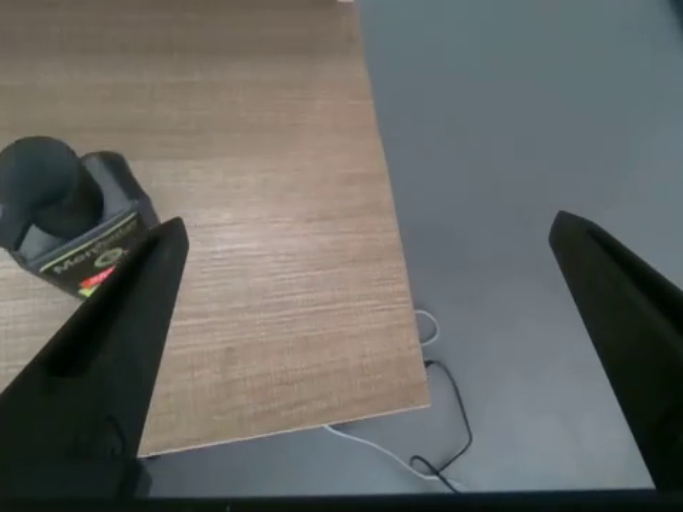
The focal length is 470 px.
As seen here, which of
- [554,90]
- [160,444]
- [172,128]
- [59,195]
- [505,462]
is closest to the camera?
[59,195]

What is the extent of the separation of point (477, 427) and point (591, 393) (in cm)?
32.2

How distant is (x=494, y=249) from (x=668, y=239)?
21.30 inches

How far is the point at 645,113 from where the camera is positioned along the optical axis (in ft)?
4.72

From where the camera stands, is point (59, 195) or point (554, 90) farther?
point (554, 90)

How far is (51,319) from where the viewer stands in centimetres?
28.6

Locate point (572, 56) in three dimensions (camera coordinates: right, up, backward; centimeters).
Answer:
(70.3, 61.1, -143.1)

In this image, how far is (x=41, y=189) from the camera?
0.666 ft

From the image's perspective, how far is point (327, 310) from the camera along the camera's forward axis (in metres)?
0.33

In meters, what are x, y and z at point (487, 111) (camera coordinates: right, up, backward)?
(0.400, 0.399, -1.294)

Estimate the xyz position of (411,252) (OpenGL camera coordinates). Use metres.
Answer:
(0.167, 0.009, -1.128)

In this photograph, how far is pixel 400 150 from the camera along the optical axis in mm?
1197

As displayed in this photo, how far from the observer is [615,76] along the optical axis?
4.771 feet

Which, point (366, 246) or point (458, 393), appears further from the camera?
point (458, 393)

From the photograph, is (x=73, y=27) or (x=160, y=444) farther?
(x=73, y=27)

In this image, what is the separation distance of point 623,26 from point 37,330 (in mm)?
1775

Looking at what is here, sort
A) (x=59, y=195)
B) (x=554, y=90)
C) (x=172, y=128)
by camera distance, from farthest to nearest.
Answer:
(x=554, y=90), (x=172, y=128), (x=59, y=195)

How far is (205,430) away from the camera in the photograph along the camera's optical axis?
29.0 cm

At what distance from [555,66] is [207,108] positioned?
1.36 meters

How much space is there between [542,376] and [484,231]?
37.7 centimetres

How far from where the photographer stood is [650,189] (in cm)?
136.1

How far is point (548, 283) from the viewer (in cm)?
120.4

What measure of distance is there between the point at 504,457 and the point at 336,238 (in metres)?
0.91
